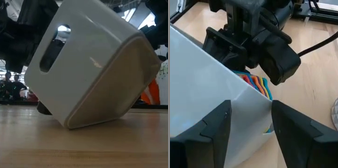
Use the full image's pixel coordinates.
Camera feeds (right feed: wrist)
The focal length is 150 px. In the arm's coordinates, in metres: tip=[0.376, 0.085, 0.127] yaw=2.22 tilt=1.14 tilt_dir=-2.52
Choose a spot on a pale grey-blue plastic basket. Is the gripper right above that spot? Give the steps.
Pale grey-blue plastic basket: at (192, 88)
Spot straight below the gripper: (253, 109)
Gap right in the picture ~ -0.051 m
Gap up in the picture ~ 0.027 m
Picture right, in the arm's axes = (cos(yaw), sin(yaw)) = (cos(2.22), sin(2.22)) = (-0.605, 0.797)
Picture up, in the arm's axes = (-sin(yaw), cos(yaw)) = (-0.797, -0.605)
Move = gap right * picture right + gap up * picture up = -0.051 * (-0.605, 0.797) + 0.027 * (-0.797, -0.605) = (0.009, -0.057) m
Target = tip + move = (0.376, 0.085) + (0.009, -0.057) = (0.385, 0.028) m
Length of the move = sqrt(0.009**2 + (-0.057)**2) = 0.058 m
Lined up (within 0.02 m)? 0.058 >= 0.02, so no
